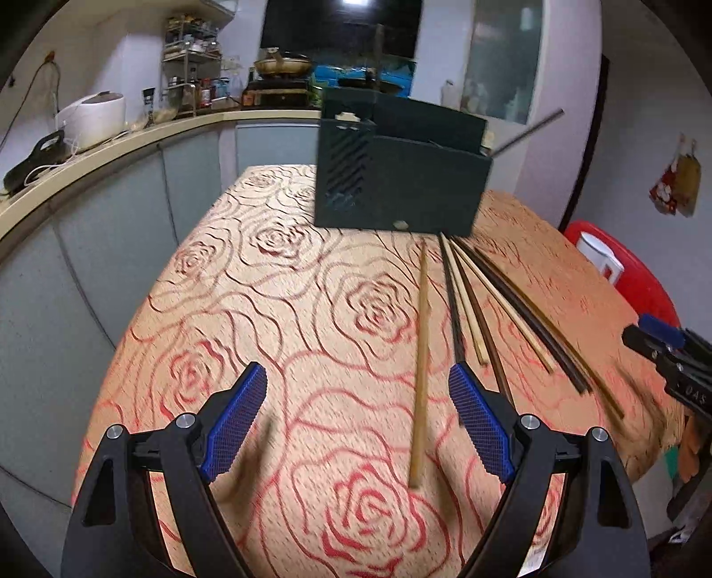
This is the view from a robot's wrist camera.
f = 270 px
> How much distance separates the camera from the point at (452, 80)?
The point at (452, 80) sits 120.5 cm from the camera.
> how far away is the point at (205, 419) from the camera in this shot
The camera is separated from the point at (205, 419) by 7.2 cm.
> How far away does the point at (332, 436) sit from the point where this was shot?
The distance between the lens and the point at (332, 436) is 13.4 cm.
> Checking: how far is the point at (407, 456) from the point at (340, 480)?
The direct distance between the point at (407, 456) and the point at (340, 480) works out to 3.8 cm.
